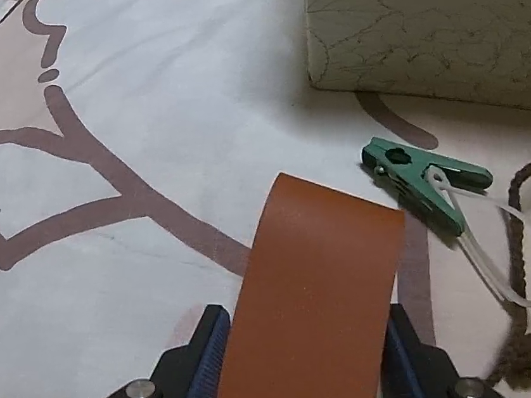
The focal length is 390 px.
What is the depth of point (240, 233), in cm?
13.6
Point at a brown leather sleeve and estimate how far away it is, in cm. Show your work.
Position in the image: (298, 379)
Edge pixels: (228, 339), (380, 360)
Size in pixels = sqrt((380 - 228)^2 + (360 - 339)^2) = 153 px
Real size ≈ 4.2 cm
Distance = focal length * real size / size in pixels = 390 * 4.2 / 153 = 10.7 cm
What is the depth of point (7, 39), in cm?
19.2
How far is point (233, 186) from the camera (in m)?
0.147
